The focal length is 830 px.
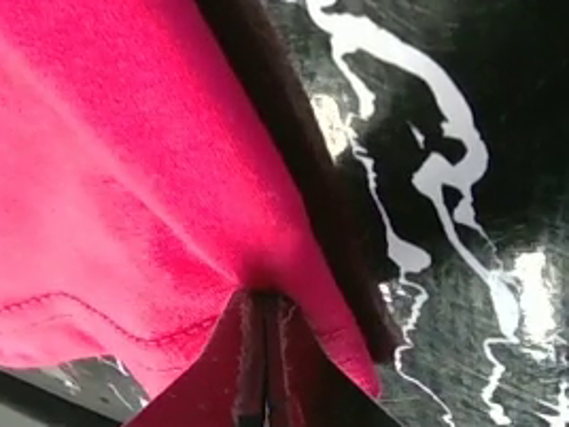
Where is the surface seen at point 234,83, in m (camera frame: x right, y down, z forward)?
(-0.007, -0.018, 0.114)

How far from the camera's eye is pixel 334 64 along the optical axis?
0.105m

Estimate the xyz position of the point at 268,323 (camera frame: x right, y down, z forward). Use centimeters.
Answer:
(-0.2, 1.7, 12.5)

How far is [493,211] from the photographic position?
0.108 metres

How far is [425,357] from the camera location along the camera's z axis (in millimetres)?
141

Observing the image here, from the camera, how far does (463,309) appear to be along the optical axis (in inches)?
4.98

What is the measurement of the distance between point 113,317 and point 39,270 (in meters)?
0.019

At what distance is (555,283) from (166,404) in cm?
5.4

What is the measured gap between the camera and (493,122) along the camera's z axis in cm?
9.8

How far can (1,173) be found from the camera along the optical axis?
15.3 centimetres

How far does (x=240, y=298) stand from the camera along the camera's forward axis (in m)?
0.136

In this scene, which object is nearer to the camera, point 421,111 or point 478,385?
point 421,111

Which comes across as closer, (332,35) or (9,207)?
(332,35)

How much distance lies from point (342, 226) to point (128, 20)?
45mm

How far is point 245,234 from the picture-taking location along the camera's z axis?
126 millimetres

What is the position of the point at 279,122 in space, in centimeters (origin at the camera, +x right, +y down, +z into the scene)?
(-0.1, -1.3, 11.8)

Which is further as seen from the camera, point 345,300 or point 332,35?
point 345,300

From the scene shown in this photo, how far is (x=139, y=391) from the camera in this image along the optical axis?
23.1cm

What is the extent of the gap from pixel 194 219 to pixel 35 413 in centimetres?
21.3

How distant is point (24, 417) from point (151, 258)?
0.197m

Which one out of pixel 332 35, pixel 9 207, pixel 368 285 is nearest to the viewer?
pixel 332 35

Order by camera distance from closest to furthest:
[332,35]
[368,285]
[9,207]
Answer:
1. [332,35]
2. [368,285]
3. [9,207]
